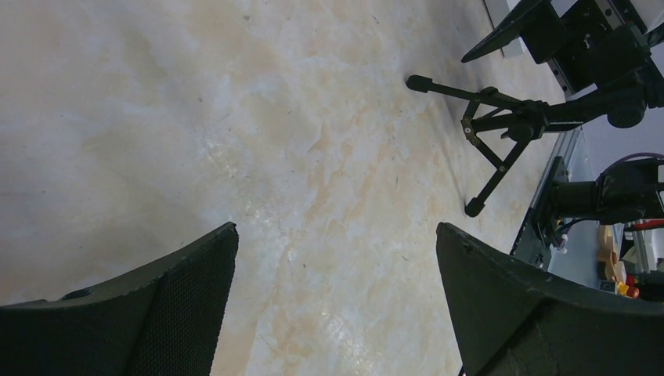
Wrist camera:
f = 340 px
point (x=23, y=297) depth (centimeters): 13.6
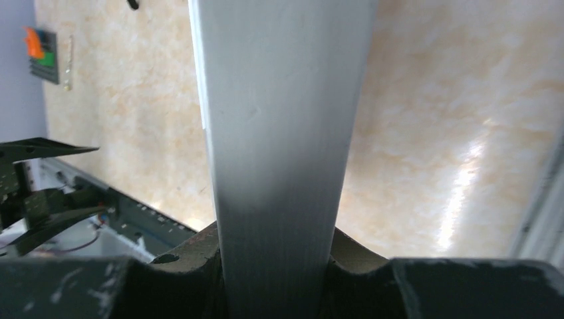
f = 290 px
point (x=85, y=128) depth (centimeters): 74.2
